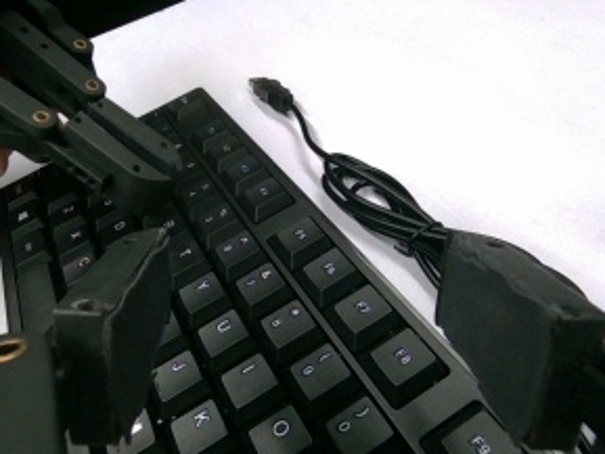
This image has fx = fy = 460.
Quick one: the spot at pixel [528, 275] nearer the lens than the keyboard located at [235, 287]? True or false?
True.
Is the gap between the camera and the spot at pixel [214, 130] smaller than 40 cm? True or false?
True.
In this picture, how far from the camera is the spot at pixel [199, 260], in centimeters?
16.9 cm.
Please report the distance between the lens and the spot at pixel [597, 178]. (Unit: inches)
7.7 in.
